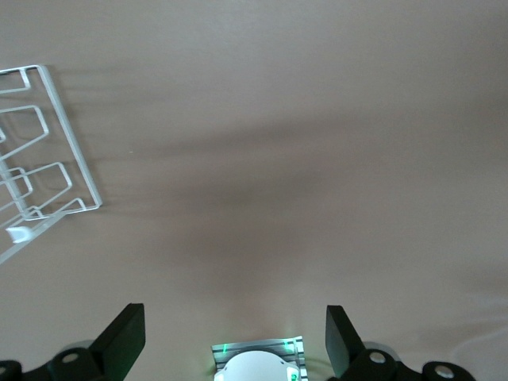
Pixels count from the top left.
(1) What about the rack seen at (74, 147), within 30 cm of the jaw tips? Reply YES or NO.
Solution: NO
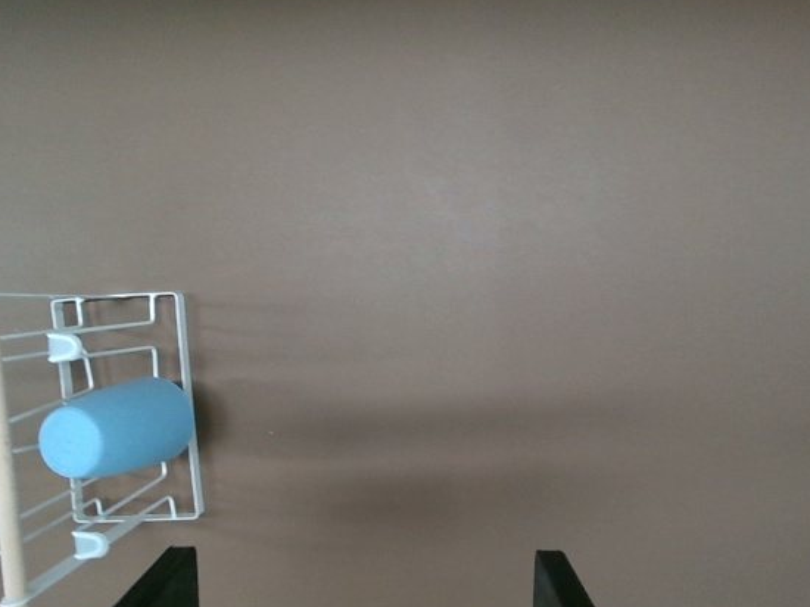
(2) What about the cup seen at (114, 430), within 45 cm of the jaw tips? Reply YES or NO.
Solution: YES
